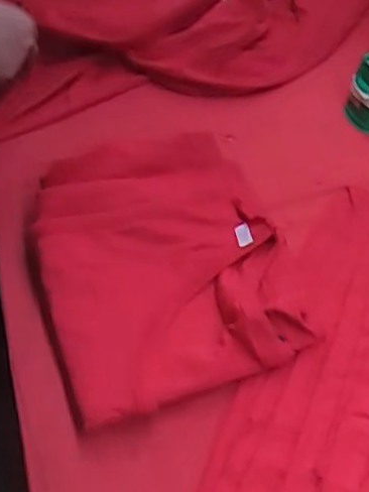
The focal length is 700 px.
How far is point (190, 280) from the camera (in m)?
0.574
